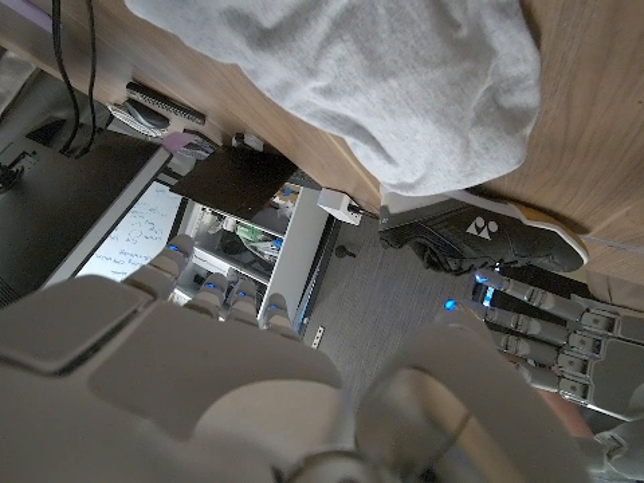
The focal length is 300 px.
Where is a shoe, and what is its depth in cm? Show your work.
Pixel: (468, 232)
Edges: (380, 233), (570, 231)
Apparent size = sqrt((570 - 380)^2 + (233 - 231)^2) = 190 px
Physical size: about 25.3 cm
Distance = focal length * physical size / apparent size = 300 * 25.3 / 190 = 39.9 cm
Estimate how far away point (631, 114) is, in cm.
20.9
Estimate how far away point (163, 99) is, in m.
0.647
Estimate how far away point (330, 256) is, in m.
2.181
